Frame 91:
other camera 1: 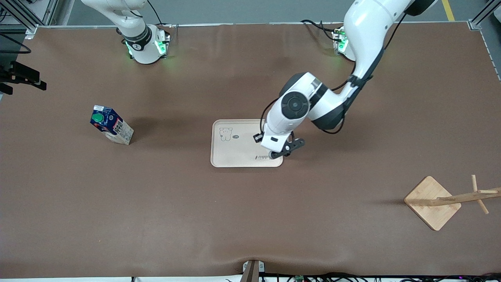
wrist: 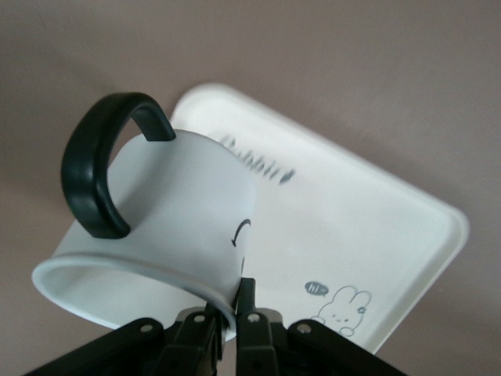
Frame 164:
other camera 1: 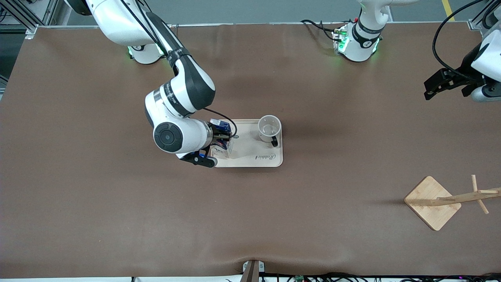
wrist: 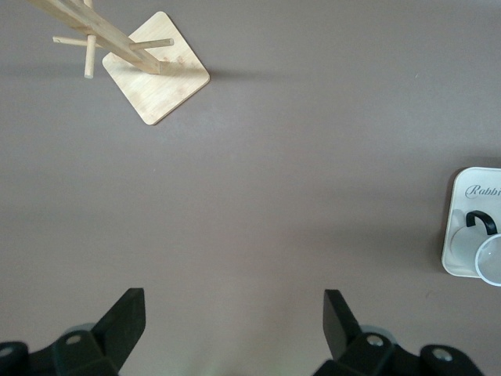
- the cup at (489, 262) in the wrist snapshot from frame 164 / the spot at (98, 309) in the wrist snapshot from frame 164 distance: 81.0 cm
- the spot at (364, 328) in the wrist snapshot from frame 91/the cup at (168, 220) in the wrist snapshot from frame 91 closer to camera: The cup at (168, 220) in the wrist snapshot from frame 91
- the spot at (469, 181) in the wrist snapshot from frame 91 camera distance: 29.4 cm
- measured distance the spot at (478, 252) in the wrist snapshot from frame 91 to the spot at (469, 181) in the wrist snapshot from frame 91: 8.8 cm
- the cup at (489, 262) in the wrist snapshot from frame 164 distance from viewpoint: 55.5 cm
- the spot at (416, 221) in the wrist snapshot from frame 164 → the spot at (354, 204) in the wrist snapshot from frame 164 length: 13.2 cm
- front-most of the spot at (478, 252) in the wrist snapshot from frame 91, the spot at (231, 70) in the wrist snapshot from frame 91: The spot at (231, 70) in the wrist snapshot from frame 91
